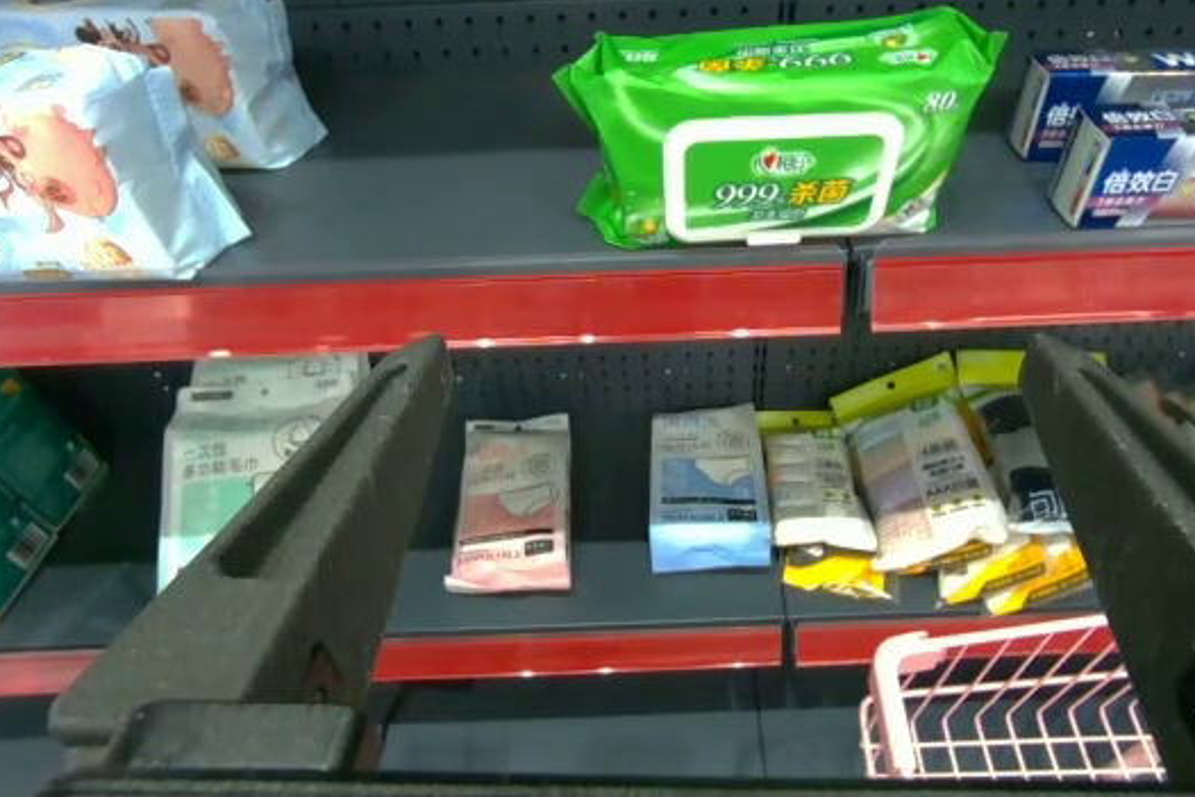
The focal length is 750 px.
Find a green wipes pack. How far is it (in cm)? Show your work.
Pixel: (780, 130)
Edges: (603, 145), (966, 118)
Apparent span = √((966 - 603)² + (145 - 118)²) = 364 px
Real span ≈ 16.7 cm
Depth = focal length · real span / apparent span = 750 · 16.7 / 364 = 34.4 cm
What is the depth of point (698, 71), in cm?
33.7
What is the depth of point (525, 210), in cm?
43.7
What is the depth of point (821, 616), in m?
0.674
